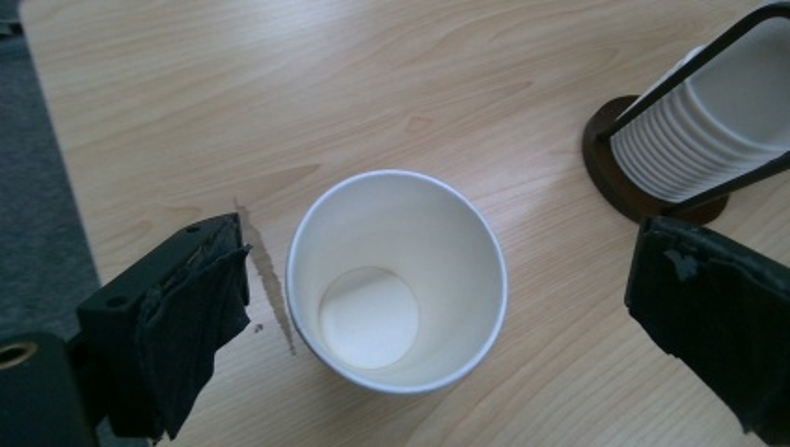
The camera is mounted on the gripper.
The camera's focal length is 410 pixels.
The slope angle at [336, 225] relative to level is 85 degrees.
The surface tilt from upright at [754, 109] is 5 degrees.
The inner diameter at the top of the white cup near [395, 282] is 7.0 cm.
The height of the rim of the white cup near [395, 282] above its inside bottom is 8.8 cm.
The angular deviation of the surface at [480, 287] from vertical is 4 degrees.
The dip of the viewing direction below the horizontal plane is 65 degrees.
